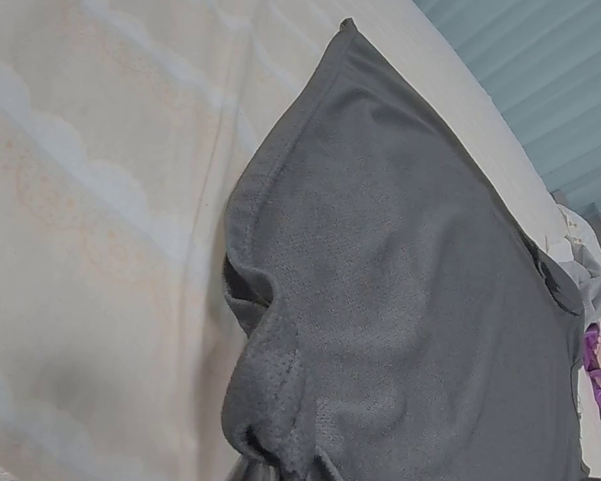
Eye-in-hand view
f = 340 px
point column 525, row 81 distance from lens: 134 centimeters.
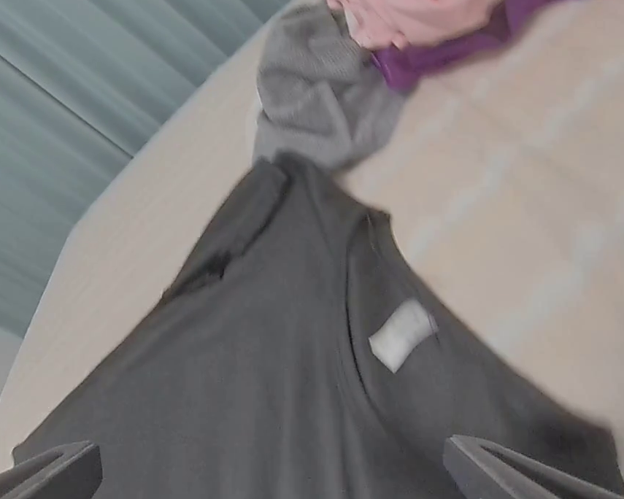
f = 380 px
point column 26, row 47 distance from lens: 114 centimeters.
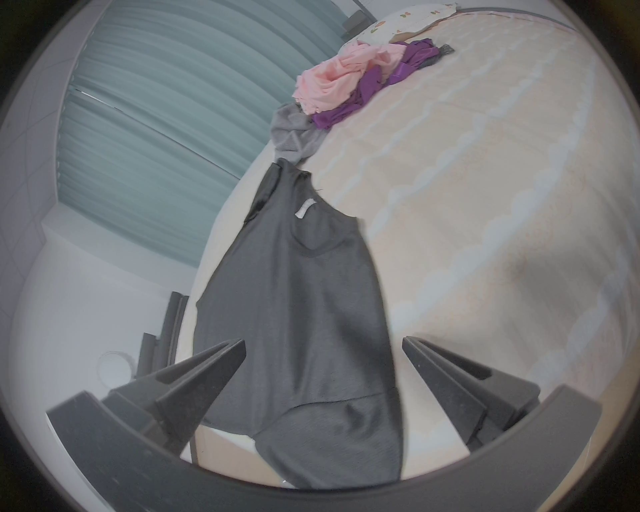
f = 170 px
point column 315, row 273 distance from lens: 17 centimeters.
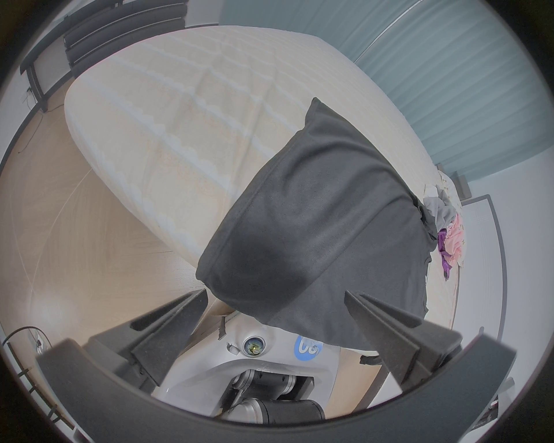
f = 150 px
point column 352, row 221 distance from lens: 21 centimeters.
